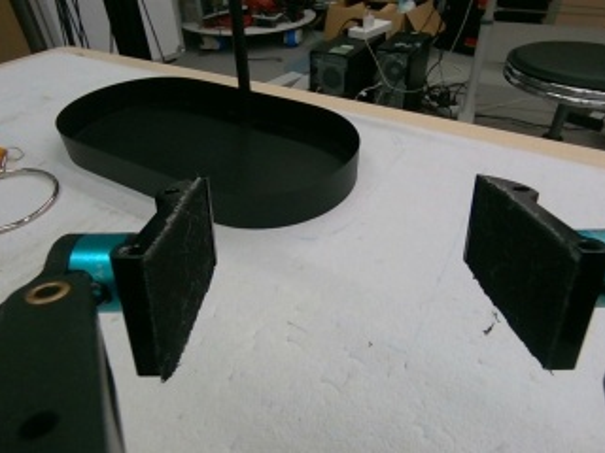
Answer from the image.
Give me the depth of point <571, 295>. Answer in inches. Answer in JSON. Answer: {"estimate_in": 3.0}
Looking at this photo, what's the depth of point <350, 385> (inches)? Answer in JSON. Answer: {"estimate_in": 7.8}
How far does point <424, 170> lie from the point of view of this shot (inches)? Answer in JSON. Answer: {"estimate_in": 13.6}
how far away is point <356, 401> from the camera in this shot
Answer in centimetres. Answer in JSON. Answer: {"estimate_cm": 19.1}
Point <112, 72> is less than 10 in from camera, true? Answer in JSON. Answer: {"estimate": false}
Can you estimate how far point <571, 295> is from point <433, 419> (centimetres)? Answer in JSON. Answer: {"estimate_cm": 13.1}
